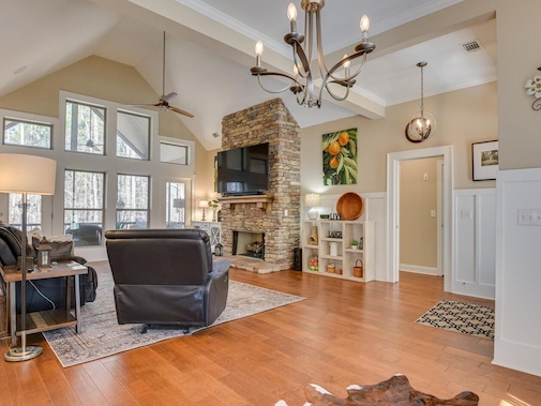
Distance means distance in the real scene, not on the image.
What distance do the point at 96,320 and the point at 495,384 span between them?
3.58 meters

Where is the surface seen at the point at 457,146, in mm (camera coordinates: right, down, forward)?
(2731, -824, 4567)

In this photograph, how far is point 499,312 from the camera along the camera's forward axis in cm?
247

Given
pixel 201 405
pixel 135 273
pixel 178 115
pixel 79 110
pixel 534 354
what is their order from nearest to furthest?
pixel 201 405
pixel 534 354
pixel 135 273
pixel 79 110
pixel 178 115

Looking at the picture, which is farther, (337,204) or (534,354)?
(337,204)

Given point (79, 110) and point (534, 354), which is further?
point (79, 110)

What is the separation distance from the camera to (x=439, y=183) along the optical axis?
5.84 meters

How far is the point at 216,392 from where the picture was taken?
206 cm

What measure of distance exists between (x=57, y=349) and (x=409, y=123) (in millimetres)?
5241

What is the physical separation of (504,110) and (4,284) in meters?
5.11

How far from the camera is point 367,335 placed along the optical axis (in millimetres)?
2987

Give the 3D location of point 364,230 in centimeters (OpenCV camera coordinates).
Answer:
(158, 47, 526)

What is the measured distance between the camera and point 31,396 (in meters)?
2.01

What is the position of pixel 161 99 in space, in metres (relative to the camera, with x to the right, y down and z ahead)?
(-1.93, -1.84, 5.71)

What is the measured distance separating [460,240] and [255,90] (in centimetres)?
456

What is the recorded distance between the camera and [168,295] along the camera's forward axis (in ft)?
9.72

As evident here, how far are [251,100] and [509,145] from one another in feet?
16.9

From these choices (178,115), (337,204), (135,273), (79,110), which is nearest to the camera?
(135,273)

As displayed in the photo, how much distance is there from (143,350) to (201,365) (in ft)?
2.00

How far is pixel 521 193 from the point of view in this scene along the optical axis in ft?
7.91

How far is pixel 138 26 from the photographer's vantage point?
5976mm

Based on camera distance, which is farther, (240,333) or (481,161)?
(481,161)

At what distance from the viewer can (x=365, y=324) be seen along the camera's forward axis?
3.31 metres
